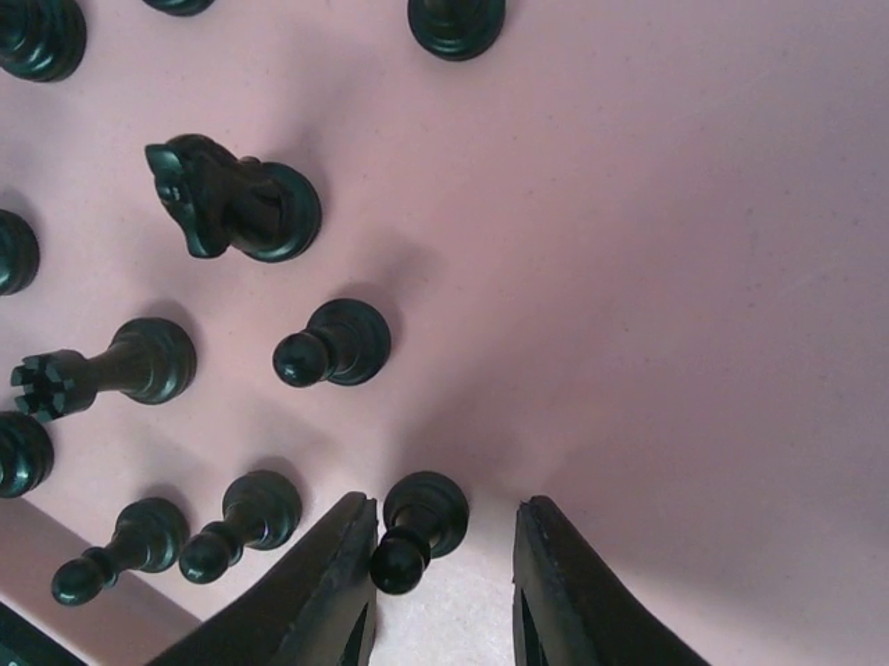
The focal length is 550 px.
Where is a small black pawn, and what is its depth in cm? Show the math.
Location: (424, 507)
Edges: (385, 504), (438, 557)
Apparent size = sqrt((438 - 385)**2 + (557 - 504)**2) = 75 px
Physical size ~ 1.3 cm
Depth = focal length * physical size / apparent size = 550 * 1.3 / 75 = 9.5 cm
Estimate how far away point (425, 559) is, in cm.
8.7
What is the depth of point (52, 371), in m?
0.085
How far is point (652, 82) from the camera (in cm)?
8.3
